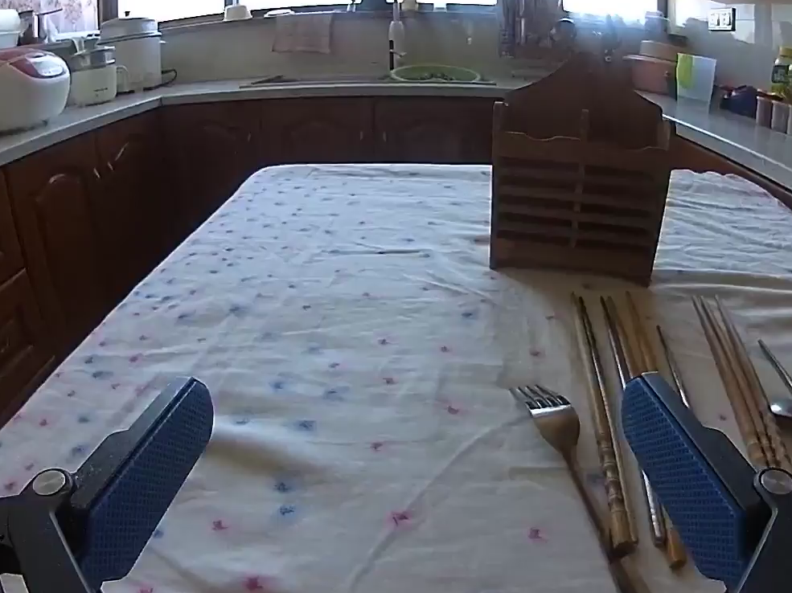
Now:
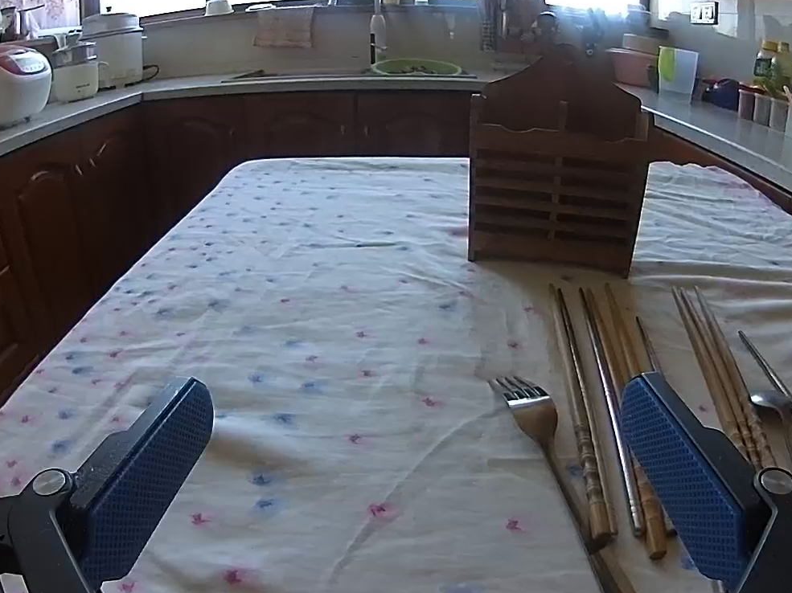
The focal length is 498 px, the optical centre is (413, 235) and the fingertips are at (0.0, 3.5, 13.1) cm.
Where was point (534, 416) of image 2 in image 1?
[556, 424]
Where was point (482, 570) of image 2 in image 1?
[501, 578]
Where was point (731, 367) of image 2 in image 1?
[750, 376]
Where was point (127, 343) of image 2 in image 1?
[147, 348]
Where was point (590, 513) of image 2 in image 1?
[611, 522]
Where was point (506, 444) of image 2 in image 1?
[527, 453]
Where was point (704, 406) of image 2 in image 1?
[724, 414]
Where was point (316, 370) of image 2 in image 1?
[338, 377]
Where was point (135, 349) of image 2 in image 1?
[155, 353]
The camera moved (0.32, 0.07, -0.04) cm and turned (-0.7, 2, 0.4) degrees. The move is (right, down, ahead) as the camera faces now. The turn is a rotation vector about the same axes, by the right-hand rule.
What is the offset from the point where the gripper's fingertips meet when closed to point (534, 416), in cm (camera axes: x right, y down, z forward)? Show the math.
Match in image 1: (556, 424)
Lens distortion: too large to triangulate
Depth ≈ 22.5 cm
Right of the camera ≈ 5.9 cm
Down from the camera ≈ 8.8 cm
Offset = (right, down, depth) - fingertips = (5.9, 8.8, 22.5) - (0.0, 3.5, 13.1) = (5.9, 5.3, 9.4) cm
Between the fingers? no
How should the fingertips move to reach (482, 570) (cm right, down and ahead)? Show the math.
Match in image 1: (501, 578)
Lens distortion: too large to triangulate
Depth ≈ 15.8 cm
Right of the camera ≈ 2.6 cm
Down from the camera ≈ 12.8 cm
Offset = (right, down, depth) - fingertips = (2.6, 12.8, 15.8) - (0.0, 3.5, 13.1) = (2.6, 9.3, 2.7) cm
Between the fingers? no
